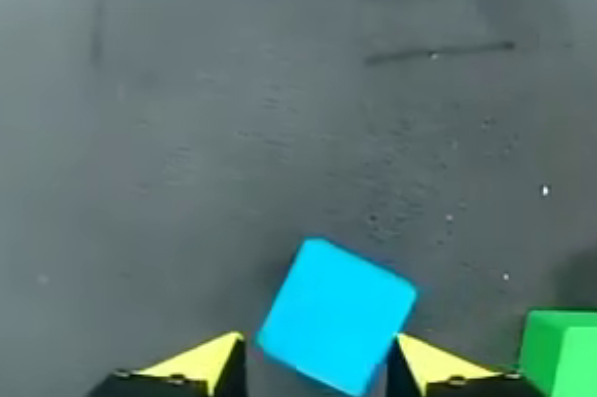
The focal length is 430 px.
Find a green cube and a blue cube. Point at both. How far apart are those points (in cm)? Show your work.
Green cube: pixel (587, 356), depth ≈ 8.9 cm
Blue cube: pixel (340, 309), depth ≈ 10.1 cm
Offset across the image ≈ 6.6 cm
Depth offset = 10.1 - 8.9 = 1.2 cm
Straight-line distance = √(offset across the image² + depth offset²) = √(6.6² + 1.2²) = 6.7 cm
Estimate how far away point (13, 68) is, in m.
0.157
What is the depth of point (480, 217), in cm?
12.6
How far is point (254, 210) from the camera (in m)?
0.134
